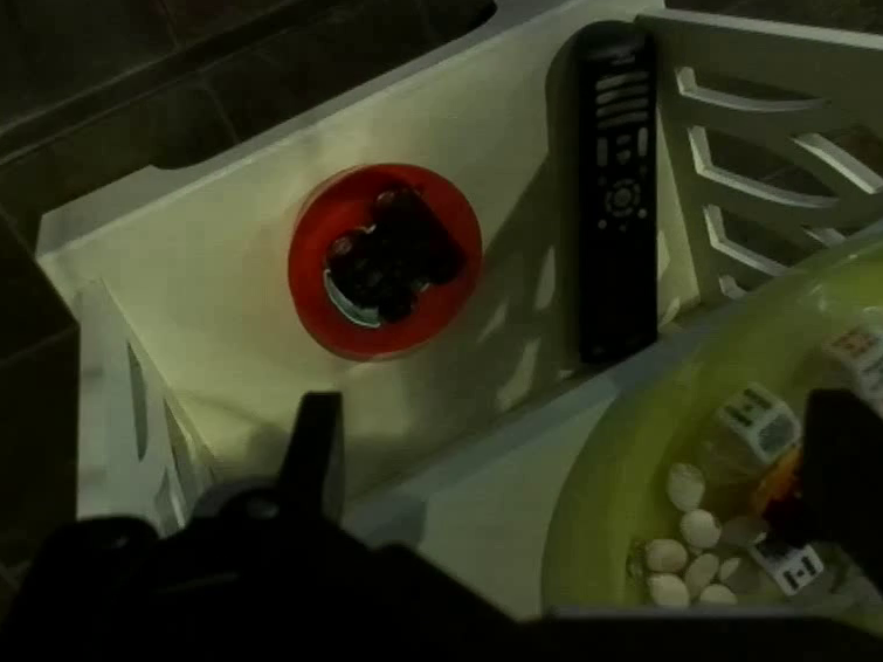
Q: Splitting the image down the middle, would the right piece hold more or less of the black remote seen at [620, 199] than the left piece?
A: more
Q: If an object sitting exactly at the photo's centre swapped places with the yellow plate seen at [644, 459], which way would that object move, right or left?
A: right
